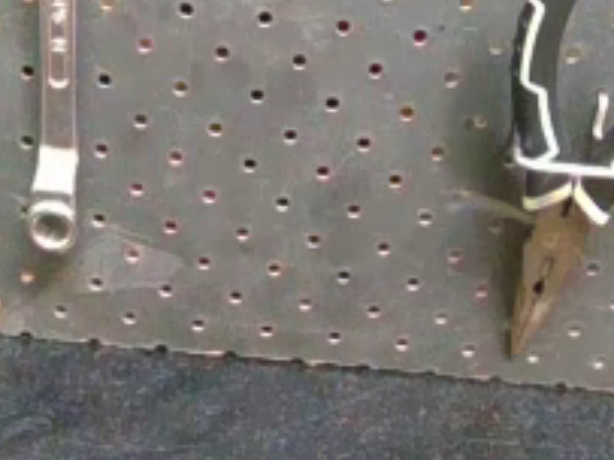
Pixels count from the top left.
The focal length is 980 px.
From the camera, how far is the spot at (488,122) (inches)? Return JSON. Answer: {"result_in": 13.4}
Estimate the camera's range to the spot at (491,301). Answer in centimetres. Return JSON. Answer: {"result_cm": 37.0}
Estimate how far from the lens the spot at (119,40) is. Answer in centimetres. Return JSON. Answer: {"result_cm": 32.6}
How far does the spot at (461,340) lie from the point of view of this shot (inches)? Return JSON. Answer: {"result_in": 14.8}
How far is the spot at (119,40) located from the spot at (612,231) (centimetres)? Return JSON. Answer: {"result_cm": 18.8}
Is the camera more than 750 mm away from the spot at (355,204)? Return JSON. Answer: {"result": false}
